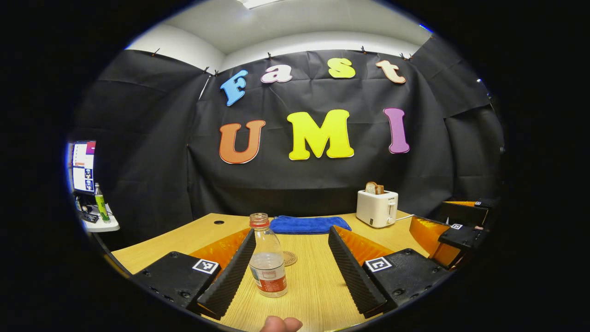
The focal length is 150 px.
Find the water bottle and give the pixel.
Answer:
[268, 263]

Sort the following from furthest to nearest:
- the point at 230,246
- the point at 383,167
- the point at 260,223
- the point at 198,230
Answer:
the point at 383,167 > the point at 198,230 > the point at 260,223 > the point at 230,246

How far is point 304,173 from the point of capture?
2.314ft

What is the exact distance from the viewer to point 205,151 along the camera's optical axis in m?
0.80

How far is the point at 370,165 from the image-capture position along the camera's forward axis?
2.206ft

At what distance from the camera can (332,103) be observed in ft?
2.38

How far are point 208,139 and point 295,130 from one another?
0.56 metres

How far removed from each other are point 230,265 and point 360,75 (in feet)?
3.70

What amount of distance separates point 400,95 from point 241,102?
1.05 m

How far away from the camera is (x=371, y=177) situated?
677 mm

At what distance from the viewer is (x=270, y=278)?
170mm

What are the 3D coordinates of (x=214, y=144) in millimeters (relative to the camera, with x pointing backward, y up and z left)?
(-807, 175, 494)

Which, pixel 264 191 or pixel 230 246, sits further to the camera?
pixel 264 191

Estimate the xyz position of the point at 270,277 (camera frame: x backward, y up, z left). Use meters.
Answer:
(-0.170, -0.192, 0.036)

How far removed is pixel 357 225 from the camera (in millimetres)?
533

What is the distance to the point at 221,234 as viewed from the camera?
47.7 centimetres

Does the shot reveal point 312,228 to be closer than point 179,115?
Yes

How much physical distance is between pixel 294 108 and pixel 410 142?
0.70 metres
